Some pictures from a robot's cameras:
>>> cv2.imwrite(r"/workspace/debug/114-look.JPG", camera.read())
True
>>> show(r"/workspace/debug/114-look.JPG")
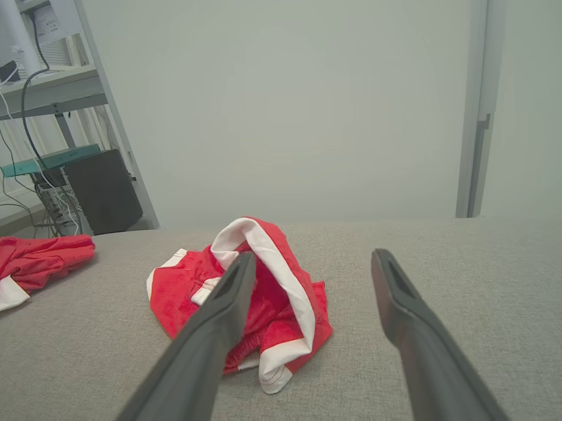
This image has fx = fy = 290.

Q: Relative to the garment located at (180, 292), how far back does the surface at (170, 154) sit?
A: about 62.5 cm
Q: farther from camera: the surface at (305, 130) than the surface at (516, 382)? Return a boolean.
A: true
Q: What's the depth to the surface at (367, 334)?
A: about 25.7 cm
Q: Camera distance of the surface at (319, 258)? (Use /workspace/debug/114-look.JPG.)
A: about 39.8 cm
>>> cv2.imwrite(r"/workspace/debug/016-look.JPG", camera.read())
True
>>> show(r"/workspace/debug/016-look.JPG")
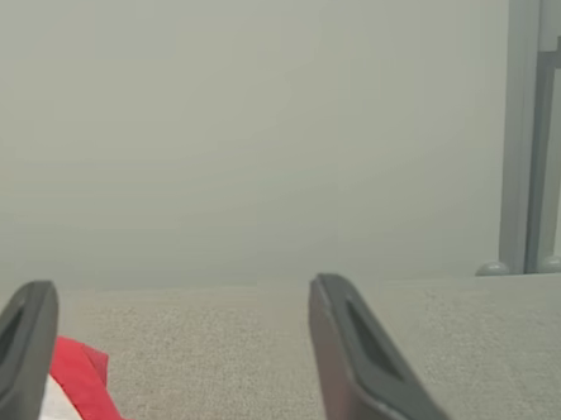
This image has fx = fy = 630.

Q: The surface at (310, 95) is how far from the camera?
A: about 75.6 cm
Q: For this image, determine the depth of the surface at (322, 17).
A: about 72.5 cm
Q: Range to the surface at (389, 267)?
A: about 82.2 cm
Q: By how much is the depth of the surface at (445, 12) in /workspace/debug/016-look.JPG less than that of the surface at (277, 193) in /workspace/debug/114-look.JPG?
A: 15.5 cm
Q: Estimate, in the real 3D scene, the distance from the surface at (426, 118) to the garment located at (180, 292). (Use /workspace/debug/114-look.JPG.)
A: about 67.3 cm
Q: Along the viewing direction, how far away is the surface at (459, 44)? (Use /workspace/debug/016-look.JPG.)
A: about 73.3 cm
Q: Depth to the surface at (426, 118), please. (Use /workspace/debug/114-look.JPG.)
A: about 68.8 cm
